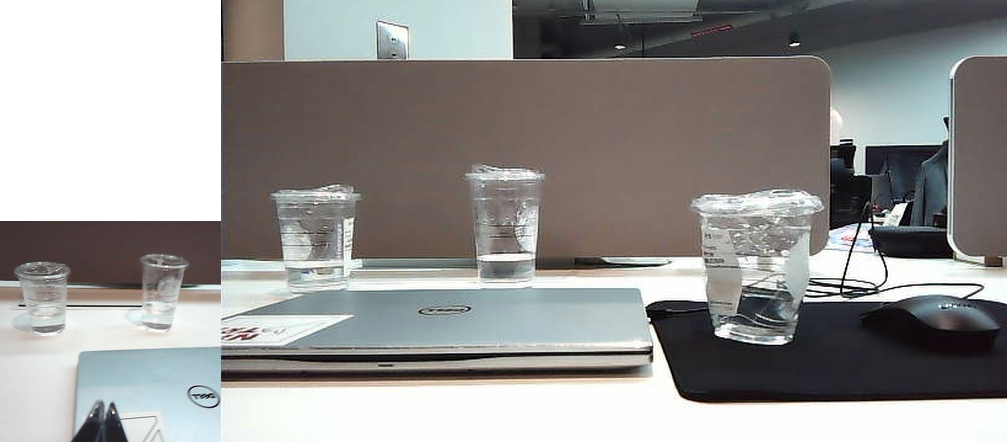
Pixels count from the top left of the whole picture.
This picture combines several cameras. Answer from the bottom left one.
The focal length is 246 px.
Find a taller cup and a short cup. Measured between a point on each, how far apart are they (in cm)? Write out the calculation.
Taller cup: pixel (163, 291), depth: about 47.1 cm
Short cup: pixel (43, 297), depth: about 43.9 cm
Difference across the image: about 21.8 cm
Depth difference = 47.1 - 43.9 = 3.2 cm
Straight-line distance = sqrt(difference across the image^2 + depth difference^2) = sqrt(21.8^2 + 3.2^2) = 22.0 cm
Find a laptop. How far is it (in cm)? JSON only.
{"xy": [179, 390], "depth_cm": 33.0}
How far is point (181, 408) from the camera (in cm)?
30.1
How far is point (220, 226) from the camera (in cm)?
68.8
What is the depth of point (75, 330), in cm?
50.1
